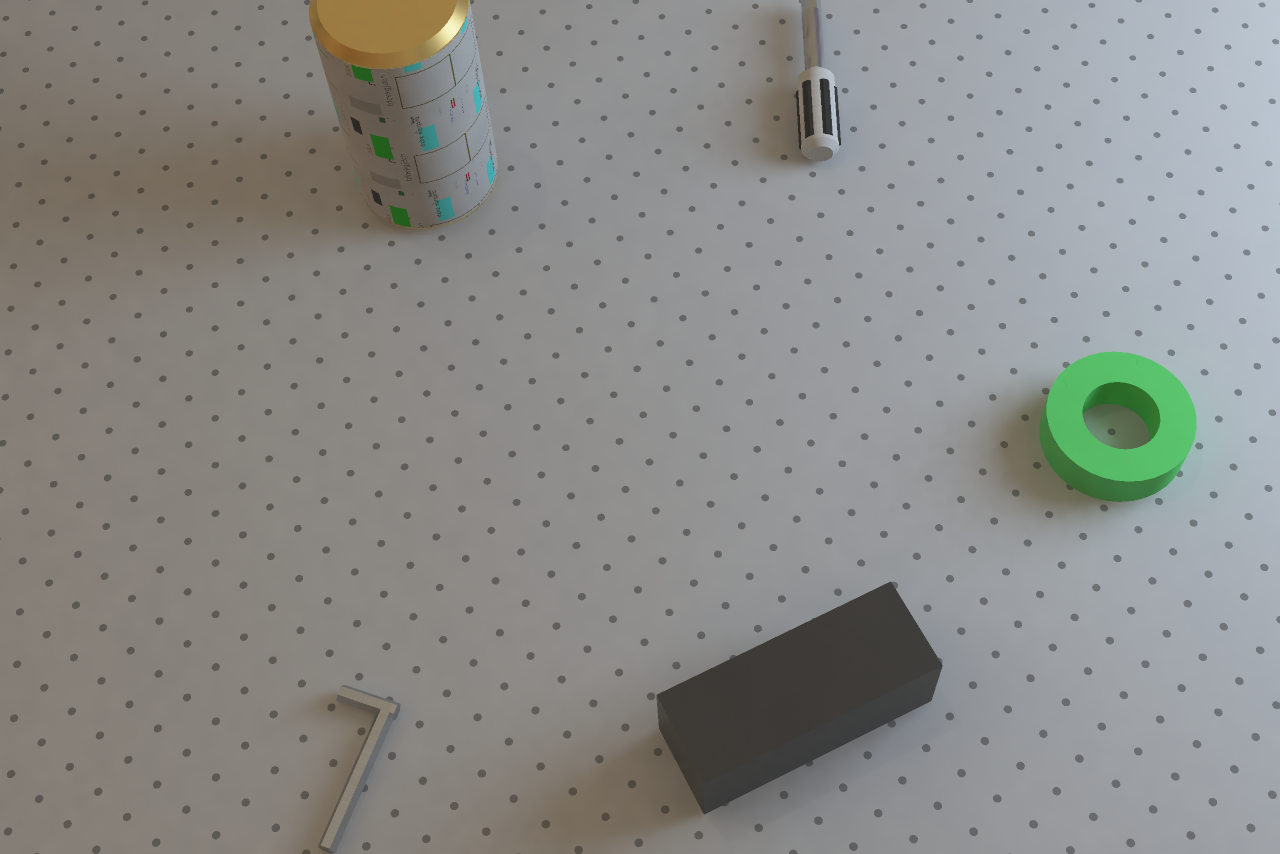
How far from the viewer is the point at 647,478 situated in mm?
762

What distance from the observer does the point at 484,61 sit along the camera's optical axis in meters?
0.87

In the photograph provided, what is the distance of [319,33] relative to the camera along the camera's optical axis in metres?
0.73

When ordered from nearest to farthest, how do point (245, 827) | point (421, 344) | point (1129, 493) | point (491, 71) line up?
point (245, 827) < point (1129, 493) < point (421, 344) < point (491, 71)

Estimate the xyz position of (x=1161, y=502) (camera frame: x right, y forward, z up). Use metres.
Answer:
(0.218, 0.748, -0.032)

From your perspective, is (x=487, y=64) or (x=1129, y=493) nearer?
(x=1129, y=493)

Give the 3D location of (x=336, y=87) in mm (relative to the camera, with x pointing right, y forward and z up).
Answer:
(-127, 749, 142)

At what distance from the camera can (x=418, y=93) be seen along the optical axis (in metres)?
0.74

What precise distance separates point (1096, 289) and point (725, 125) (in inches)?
7.45

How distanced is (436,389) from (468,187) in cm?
9.5

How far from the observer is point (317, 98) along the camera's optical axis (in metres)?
0.86

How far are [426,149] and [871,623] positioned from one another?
27.9 cm

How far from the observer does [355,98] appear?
74.5 cm

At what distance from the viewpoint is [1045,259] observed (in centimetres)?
80.7

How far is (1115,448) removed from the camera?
73.9 centimetres

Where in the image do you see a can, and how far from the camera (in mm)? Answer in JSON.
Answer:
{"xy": [409, 105], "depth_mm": 744}

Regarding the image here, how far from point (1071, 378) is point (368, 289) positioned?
313 mm

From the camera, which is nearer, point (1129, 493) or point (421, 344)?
point (1129, 493)
